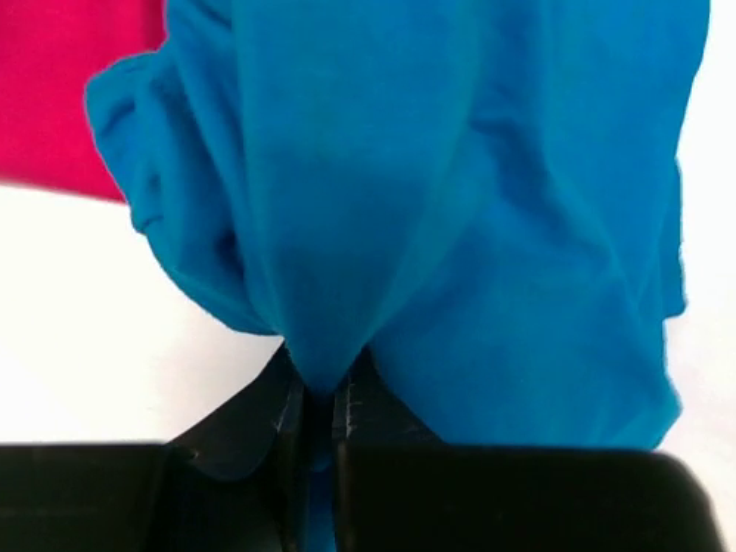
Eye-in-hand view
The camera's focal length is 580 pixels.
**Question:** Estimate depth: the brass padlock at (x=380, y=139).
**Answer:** Not visible.

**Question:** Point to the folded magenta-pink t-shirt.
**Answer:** (x=8, y=56)

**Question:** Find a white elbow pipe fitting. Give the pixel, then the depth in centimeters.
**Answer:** No white elbow pipe fitting in view.

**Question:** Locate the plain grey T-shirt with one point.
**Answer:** Not visible.

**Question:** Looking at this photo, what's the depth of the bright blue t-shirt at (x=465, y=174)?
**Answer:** 15.5 centimeters.

